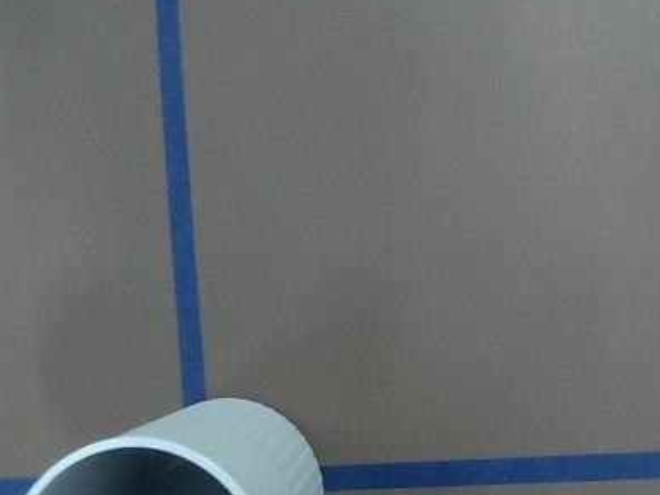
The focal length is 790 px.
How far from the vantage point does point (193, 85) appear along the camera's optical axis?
0.326 meters

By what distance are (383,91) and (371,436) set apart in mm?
137

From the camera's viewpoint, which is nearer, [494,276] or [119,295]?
[494,276]

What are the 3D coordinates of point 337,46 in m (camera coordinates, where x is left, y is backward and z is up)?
(-0.003, -0.316, 0.081)

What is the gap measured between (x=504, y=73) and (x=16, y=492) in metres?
0.264

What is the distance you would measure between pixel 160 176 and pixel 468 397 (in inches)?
6.03

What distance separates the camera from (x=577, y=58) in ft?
0.988

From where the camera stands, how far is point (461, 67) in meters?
0.308

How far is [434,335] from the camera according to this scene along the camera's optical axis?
0.308m

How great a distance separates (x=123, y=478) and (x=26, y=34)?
0.190m

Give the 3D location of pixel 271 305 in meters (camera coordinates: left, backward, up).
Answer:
(0.024, -0.319, -0.023)

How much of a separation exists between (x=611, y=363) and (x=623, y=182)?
69 mm

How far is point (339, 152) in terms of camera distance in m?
0.315

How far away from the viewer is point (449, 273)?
0.307 m

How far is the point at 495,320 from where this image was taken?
0.998 ft

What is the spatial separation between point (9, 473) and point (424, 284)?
0.191 meters

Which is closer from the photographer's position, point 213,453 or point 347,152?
point 213,453

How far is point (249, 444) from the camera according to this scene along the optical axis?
259mm

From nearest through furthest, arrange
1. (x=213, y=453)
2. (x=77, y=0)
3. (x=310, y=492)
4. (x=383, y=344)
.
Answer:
(x=213, y=453), (x=310, y=492), (x=383, y=344), (x=77, y=0)

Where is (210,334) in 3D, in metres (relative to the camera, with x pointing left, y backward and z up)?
(0.049, -0.322, -0.035)

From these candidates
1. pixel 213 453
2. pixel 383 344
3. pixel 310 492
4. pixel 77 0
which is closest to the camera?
pixel 213 453

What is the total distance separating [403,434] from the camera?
30.9 cm

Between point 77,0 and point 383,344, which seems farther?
point 77,0
